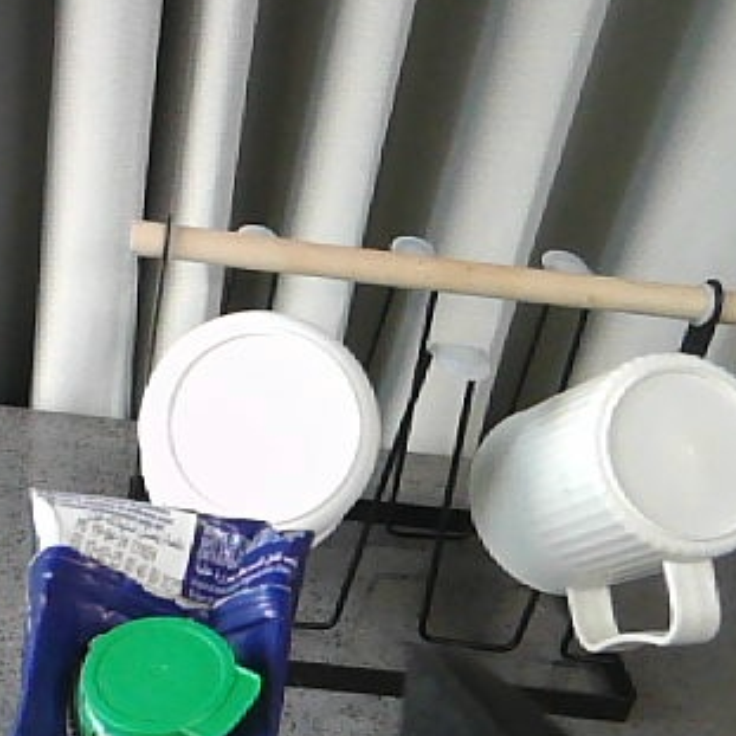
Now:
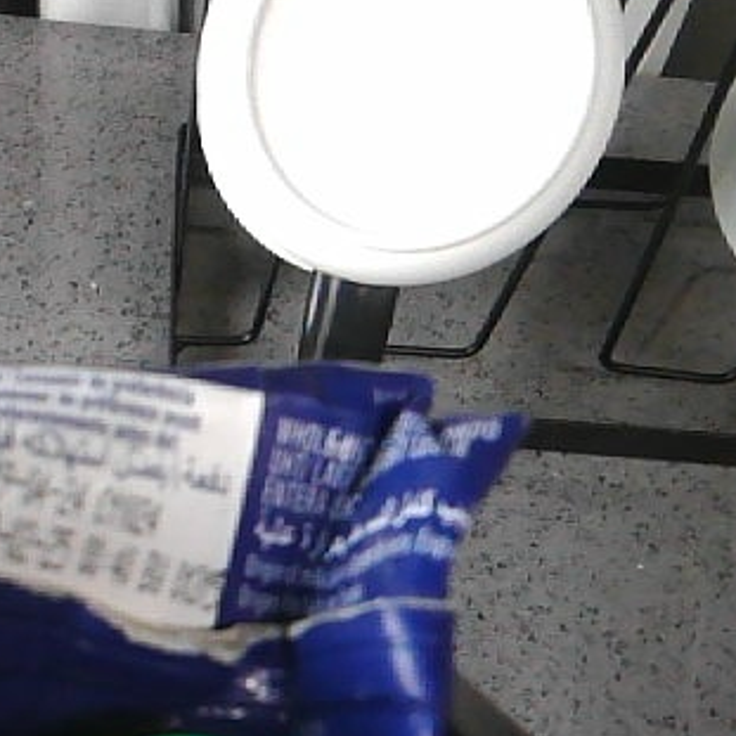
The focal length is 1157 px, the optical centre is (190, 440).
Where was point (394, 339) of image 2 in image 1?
hidden
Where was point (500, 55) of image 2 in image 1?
[310, 418]
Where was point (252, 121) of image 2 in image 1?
[172, 451]
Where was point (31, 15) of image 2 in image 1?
[26, 406]
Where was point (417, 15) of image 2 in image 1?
[264, 396]
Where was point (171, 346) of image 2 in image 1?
hidden
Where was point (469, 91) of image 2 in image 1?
[294, 437]
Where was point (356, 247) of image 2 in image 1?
hidden
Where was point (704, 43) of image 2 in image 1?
hidden
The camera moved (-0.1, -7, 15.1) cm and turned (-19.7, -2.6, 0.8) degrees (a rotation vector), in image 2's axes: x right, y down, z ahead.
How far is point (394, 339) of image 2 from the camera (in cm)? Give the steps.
Same point in image 1: hidden, so can't triangulate
Depth ≈ 37.5 cm
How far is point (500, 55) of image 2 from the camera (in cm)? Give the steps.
Same point in image 1: (310, 418)
Lens distortion: small
Corrected for the turn = (310, 418) rotated by (19.7, 2.6, -0.8) degrees = (371, -3)
Disparity in x = 371 − 500 = -129 px
Pixels from centre = 371 − 190 = 181 px
Depth = (focal length × move right − pixels from centre × move ahead) ÷ disparity = (1157 × (-0.1) − 181 × 15.1) ÷ (-129) = (-115.7 − 2733.1) ÷ (-129) = -2848.8 ÷ (-129) = 22.1 cm
